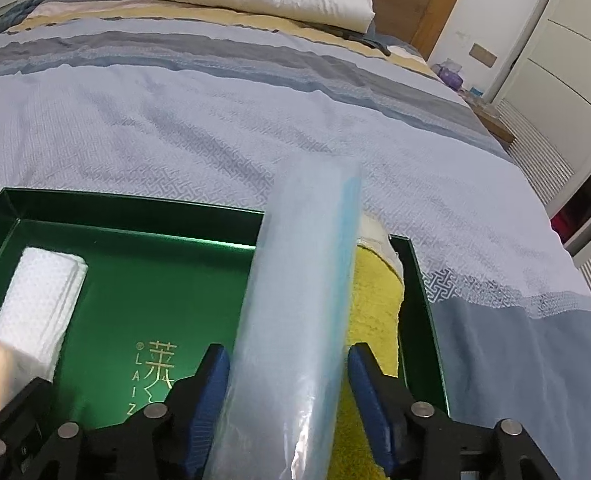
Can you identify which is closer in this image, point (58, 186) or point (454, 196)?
point (58, 186)

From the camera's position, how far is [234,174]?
22.5 centimetres

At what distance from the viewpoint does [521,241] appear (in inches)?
11.67

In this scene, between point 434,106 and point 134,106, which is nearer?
point 134,106

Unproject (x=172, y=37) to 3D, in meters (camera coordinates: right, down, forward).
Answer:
(-0.223, -0.389, 0.465)

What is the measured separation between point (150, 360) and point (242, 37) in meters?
0.626

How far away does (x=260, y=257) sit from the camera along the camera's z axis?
0.122 meters

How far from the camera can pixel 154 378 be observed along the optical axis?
0.121 m

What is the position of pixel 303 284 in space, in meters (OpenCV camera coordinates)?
(0.003, 0.016, 0.113)

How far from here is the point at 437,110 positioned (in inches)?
20.31

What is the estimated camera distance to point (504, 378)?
0.552 feet

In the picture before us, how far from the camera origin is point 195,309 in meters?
0.150

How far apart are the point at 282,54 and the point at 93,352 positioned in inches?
21.17

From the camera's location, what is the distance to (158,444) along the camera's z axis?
0.057 meters

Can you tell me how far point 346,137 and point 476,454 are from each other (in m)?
0.304

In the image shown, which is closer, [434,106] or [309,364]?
[309,364]

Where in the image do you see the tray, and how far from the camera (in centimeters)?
[132, 210], 16.2 centimeters

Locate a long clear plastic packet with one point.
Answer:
(292, 329)

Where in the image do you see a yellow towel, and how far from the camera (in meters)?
[373,309], 0.134 meters

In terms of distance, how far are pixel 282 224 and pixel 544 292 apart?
30.0 centimetres
